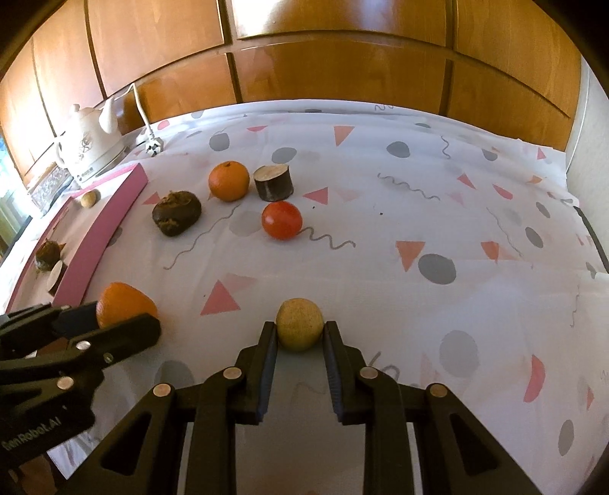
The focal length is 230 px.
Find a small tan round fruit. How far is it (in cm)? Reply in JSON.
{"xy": [299, 323], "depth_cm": 10.9}
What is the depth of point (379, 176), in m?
0.217
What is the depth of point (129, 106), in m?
0.351
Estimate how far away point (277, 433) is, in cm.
9.2
